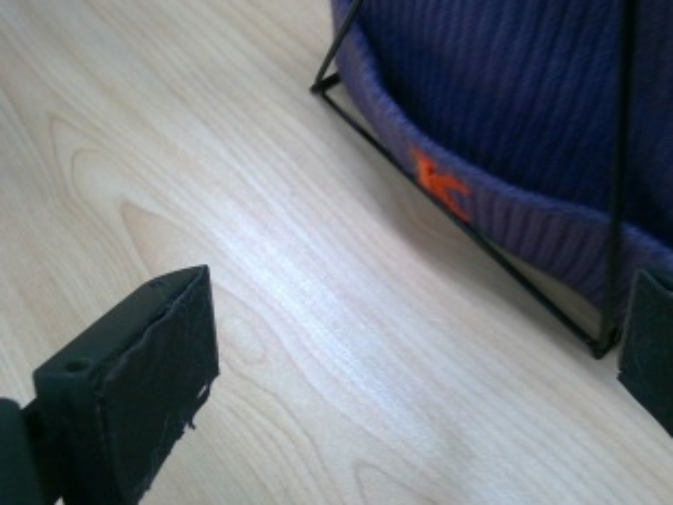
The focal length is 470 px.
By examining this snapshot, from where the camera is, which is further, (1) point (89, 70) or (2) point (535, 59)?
(1) point (89, 70)

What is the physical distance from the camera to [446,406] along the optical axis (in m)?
0.18

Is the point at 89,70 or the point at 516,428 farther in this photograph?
the point at 89,70

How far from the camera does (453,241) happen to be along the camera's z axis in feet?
0.69

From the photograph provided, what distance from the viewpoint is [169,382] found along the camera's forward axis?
77 millimetres

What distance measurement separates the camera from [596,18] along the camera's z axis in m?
0.13

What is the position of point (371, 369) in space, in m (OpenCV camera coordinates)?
(0.014, 0.046, 0.184)

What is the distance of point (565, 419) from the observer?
0.563 feet

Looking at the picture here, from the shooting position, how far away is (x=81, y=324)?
19.8 centimetres

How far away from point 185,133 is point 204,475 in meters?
0.16

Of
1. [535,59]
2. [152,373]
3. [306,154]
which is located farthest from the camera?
[306,154]

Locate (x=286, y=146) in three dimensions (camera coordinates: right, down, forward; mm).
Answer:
(-24, -53, 239)

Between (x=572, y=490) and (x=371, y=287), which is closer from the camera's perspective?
(x=572, y=490)

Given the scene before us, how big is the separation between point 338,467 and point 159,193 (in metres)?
0.15

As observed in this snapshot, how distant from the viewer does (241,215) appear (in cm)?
22.0

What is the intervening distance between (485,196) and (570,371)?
7.9 cm

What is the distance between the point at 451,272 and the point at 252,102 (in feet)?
0.45

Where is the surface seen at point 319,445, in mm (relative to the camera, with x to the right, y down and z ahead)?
(-6, 70, 172)

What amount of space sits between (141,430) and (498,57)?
0.15 m

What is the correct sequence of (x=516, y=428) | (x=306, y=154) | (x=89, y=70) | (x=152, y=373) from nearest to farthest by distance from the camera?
(x=152, y=373) < (x=516, y=428) < (x=306, y=154) < (x=89, y=70)

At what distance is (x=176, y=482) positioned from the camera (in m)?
0.17

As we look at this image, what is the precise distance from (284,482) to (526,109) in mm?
156

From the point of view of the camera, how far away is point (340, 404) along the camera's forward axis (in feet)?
0.59
